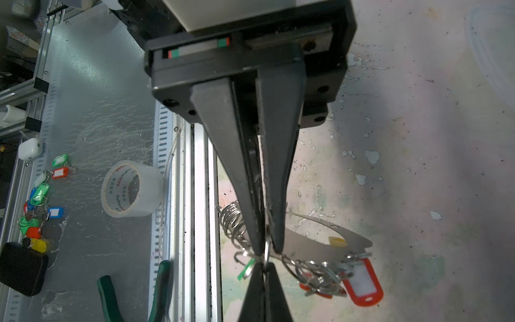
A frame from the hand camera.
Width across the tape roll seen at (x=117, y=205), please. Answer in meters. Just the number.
0.103
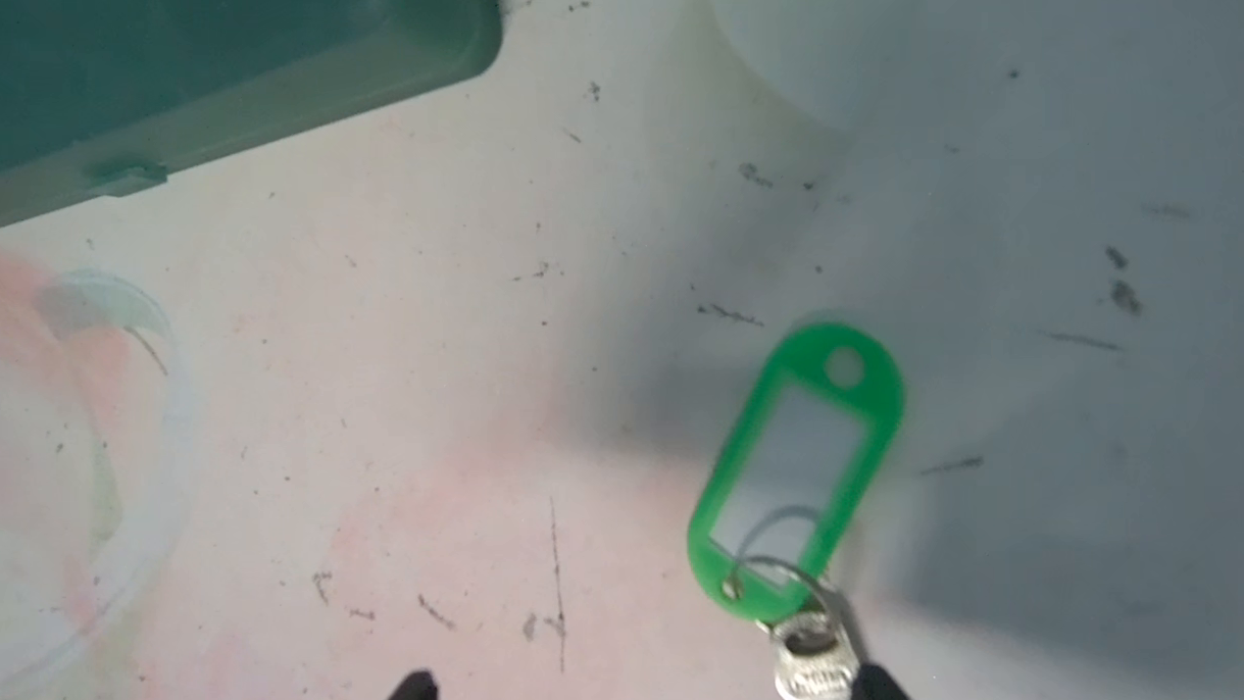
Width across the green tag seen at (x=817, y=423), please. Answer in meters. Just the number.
0.023
